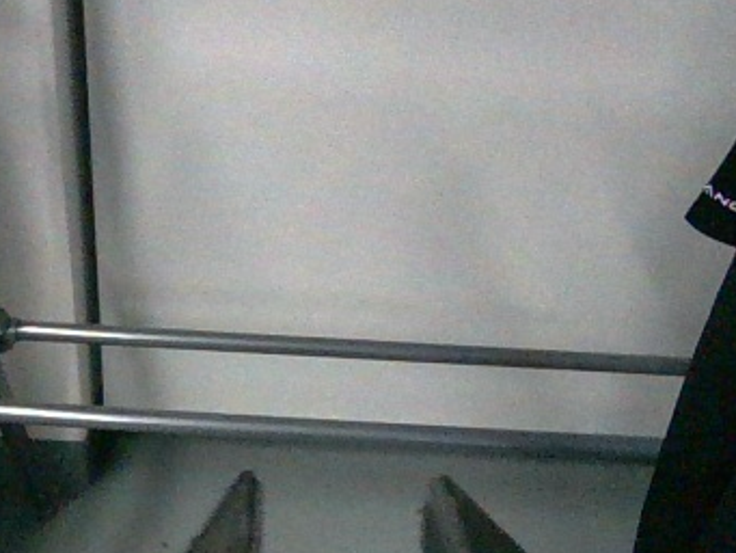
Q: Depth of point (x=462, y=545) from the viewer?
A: Looks like 8.5 centimetres.
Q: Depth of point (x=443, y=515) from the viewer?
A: Looks like 9.2 centimetres.
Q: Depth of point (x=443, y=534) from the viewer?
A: Looks like 9.1 centimetres.
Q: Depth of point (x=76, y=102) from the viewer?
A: Looks like 121.1 centimetres.
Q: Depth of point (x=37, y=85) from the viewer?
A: Looks like 112.7 centimetres.
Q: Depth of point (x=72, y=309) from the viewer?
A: Looks like 129.1 centimetres.
